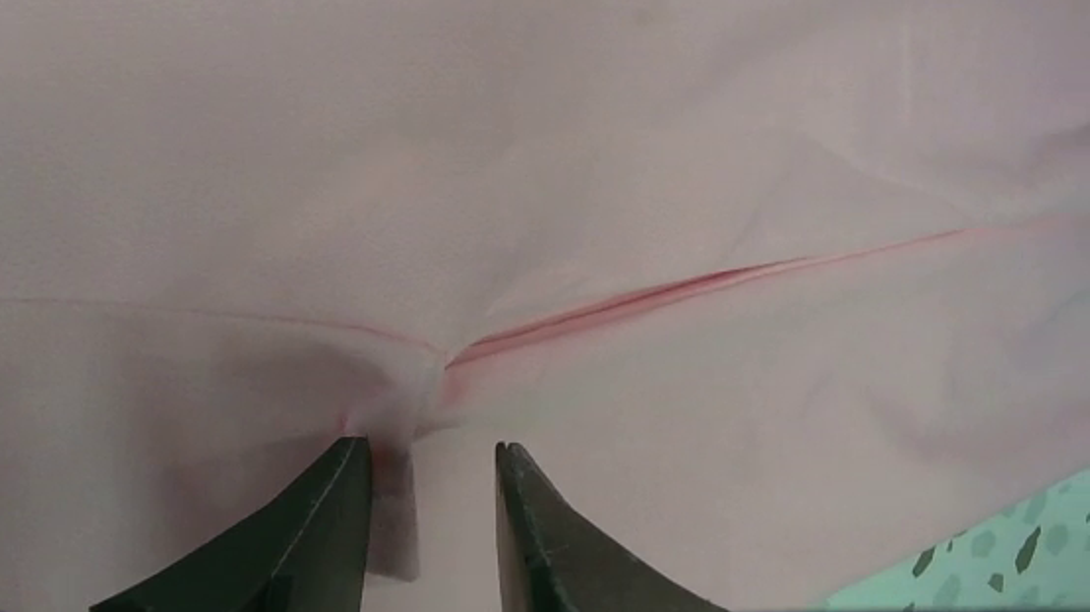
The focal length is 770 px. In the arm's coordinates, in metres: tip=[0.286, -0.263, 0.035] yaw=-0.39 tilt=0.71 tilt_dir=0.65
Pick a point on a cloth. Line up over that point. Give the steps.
Cloth: pixel (650, 166)
Where the gripper would land: (386, 411)
Error right in the picture ≈ 0.067 m
Error up in the picture ≈ 0.053 m
Picture right, in the arm's axes = (cos(yaw), sin(yaw)) = (cos(-0.39), sin(-0.39)) = (0.925, -0.380)
Picture up, in the arm's axes = (-sin(yaw), cos(yaw)) = (0.380, 0.925)
Move = error right × picture right + error up × picture up = 0.067 × (0.925, -0.380) + 0.053 × (0.380, 0.925) = (0.082, 0.024) m
Goal = tip + move = (0.286, -0.263) + (0.082, 0.024) = (0.368, -0.239) m
Length of the move = √(0.082² + 0.024²) = 0.085 m
Lined up before moving (within 0.02 m)? 0.085 ≥ 0.02, so no
